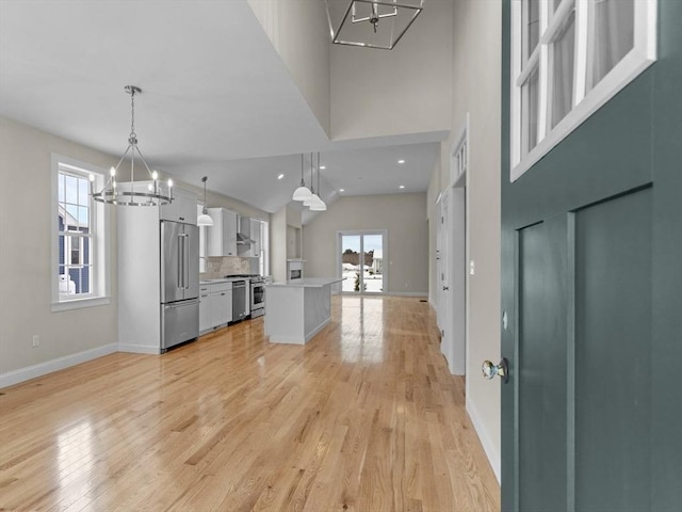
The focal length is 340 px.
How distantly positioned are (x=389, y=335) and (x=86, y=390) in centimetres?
404

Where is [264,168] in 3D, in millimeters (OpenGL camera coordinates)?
(-1638, 1890, -7242)

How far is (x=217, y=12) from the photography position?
2.13m

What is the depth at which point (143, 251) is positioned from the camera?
4742 millimetres

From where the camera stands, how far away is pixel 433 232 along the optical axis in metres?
8.21

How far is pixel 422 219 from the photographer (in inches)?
448

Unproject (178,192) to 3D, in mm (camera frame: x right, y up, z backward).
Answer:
(-2405, 938, -4984)

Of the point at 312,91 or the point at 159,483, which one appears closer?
the point at 159,483

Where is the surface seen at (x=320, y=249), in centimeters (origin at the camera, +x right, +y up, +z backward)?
(-76, 25, -1233)

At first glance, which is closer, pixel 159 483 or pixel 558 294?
pixel 558 294

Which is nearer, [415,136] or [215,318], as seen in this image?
[415,136]

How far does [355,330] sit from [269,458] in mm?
3948

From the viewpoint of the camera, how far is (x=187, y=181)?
648 centimetres

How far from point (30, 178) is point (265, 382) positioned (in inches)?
134

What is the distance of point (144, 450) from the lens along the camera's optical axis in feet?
7.42

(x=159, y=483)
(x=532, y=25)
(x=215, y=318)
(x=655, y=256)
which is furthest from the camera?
(x=215, y=318)

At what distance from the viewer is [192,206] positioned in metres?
5.33

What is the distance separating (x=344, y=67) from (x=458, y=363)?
12.9ft

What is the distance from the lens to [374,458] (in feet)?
7.12

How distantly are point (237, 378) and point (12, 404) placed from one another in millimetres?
1932

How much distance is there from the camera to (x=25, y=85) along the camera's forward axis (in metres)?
2.89

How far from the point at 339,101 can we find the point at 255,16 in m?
2.30

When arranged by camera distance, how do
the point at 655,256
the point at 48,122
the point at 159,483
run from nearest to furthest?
the point at 655,256 < the point at 159,483 < the point at 48,122
